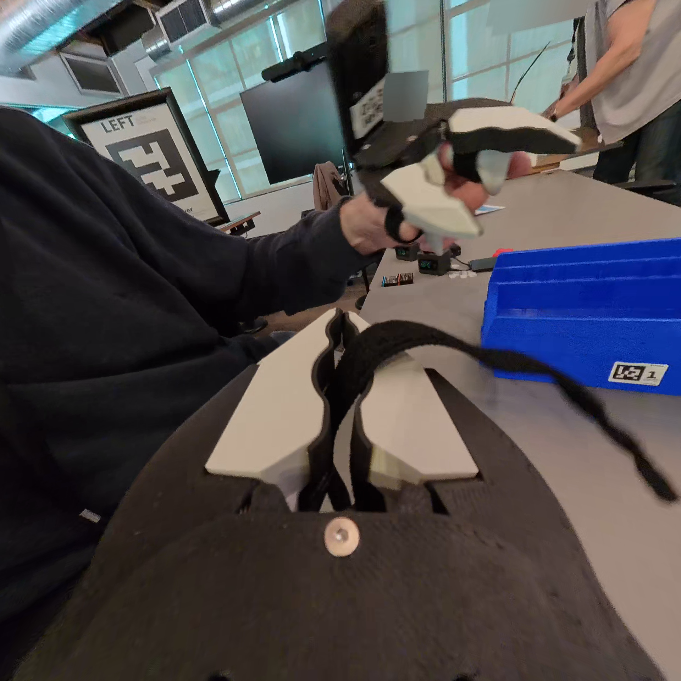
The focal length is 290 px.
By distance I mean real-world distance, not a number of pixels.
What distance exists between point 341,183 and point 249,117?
211.9 cm

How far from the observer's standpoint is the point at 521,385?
1.198ft

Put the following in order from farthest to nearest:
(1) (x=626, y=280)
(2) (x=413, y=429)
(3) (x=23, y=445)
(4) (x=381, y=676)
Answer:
(1) (x=626, y=280) → (3) (x=23, y=445) → (2) (x=413, y=429) → (4) (x=381, y=676)

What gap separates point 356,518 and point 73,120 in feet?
3.218

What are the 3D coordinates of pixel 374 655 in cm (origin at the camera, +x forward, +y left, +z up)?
(3.8, -0.4, -4.2)

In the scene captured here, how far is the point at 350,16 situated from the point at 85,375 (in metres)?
0.331

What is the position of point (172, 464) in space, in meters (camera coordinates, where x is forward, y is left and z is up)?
(0.065, 0.038, -0.028)

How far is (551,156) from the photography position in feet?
4.685

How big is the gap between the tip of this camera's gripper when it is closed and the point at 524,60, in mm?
5414

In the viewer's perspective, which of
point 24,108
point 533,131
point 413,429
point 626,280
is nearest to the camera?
point 413,429

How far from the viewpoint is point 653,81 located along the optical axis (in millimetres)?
1142

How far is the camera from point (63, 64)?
3.320 metres

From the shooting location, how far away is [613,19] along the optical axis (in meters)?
1.092

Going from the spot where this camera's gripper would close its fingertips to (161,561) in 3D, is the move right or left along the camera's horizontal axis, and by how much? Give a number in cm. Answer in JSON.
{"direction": "left", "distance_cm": 2.9}

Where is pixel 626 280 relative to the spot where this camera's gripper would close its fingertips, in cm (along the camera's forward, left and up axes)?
(26.4, -41.6, 7.3)

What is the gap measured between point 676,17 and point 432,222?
1.811 metres

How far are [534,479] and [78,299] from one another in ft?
1.108

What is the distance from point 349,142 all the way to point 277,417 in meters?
0.265

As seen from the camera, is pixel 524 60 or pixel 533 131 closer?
pixel 533 131

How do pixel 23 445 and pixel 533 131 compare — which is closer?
pixel 533 131

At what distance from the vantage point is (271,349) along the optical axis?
0.503 metres

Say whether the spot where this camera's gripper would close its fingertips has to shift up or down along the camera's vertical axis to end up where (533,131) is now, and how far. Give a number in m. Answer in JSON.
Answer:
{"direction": "up", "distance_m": 0.116}

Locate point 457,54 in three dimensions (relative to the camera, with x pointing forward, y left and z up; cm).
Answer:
(372.0, -151.7, 372.0)

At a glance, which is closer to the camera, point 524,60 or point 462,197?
point 462,197

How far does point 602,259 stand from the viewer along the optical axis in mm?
419

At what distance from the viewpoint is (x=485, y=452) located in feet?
0.224

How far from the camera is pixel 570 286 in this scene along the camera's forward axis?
0.450 meters
